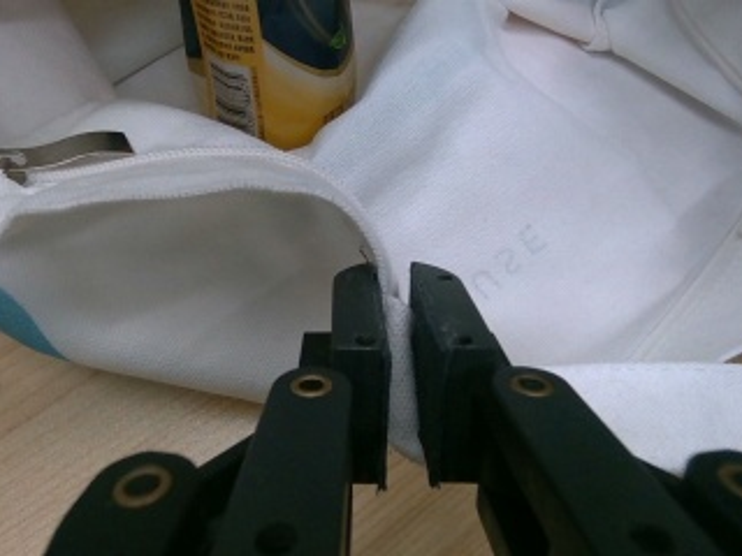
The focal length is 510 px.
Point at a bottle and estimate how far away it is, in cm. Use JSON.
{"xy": [272, 63], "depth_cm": 15.3}
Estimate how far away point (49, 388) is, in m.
0.15
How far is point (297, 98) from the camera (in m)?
0.16
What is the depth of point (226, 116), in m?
0.17
